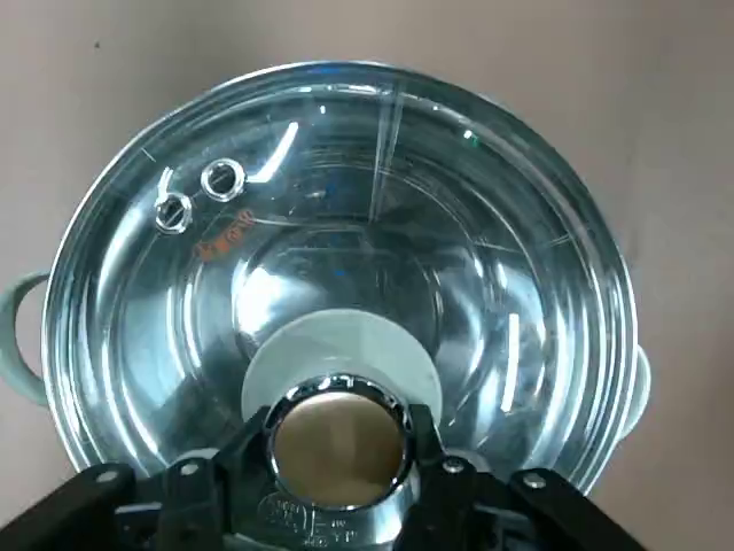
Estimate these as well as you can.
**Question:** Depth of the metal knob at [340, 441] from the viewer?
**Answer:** 130 millimeters.

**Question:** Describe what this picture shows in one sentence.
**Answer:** A black gripper is at the round knob of a clear glass lid covering a shiny metal pot with pale handles, on a plain brownish surface.

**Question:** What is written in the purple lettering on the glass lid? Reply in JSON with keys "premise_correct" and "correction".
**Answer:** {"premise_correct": false, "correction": "The marking on the glass lid is orange, not purple."}

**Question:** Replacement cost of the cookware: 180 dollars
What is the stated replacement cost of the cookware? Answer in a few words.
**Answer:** 180 dollars

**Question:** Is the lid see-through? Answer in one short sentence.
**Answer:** Yes, the lid is clear glass.

